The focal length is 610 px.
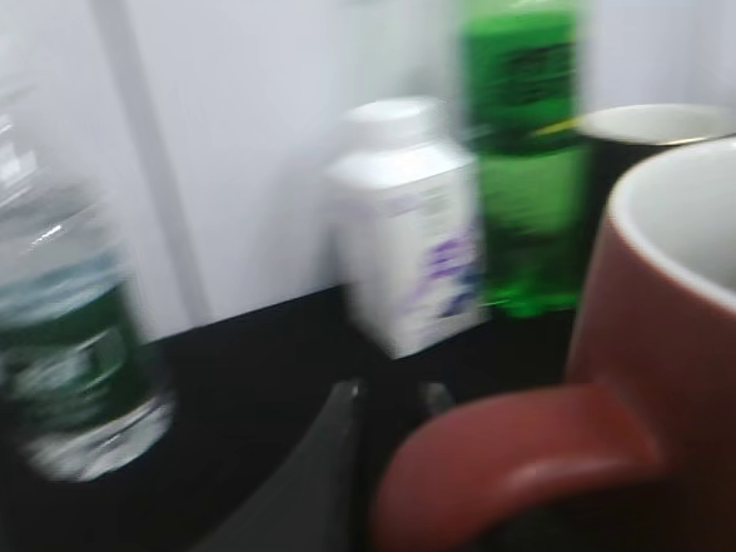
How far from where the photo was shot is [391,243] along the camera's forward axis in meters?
0.290

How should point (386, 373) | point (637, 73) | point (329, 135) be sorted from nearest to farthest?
point (386, 373) < point (329, 135) < point (637, 73)

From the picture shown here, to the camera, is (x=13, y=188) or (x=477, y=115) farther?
(x=477, y=115)

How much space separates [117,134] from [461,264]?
0.184 meters

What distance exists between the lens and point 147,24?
0.296 metres

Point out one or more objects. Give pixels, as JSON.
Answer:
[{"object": "red cup", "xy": [689, 359]}]

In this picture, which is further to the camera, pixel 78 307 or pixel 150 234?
pixel 150 234

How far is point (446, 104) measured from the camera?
0.377 metres

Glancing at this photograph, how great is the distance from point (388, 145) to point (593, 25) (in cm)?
21.5

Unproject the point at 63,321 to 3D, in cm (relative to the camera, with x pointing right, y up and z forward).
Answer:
(-11.3, -1.7, 23.3)

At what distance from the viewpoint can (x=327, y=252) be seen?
1.246 ft

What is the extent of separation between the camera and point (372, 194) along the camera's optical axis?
0.283 metres

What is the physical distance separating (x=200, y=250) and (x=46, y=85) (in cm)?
11.0

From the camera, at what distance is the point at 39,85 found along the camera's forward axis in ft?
0.946

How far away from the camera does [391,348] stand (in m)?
0.319

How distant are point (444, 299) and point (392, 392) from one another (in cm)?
5.6

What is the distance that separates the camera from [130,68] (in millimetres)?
301

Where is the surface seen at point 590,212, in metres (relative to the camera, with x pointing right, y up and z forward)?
(0.129, 0.037, 0.356)
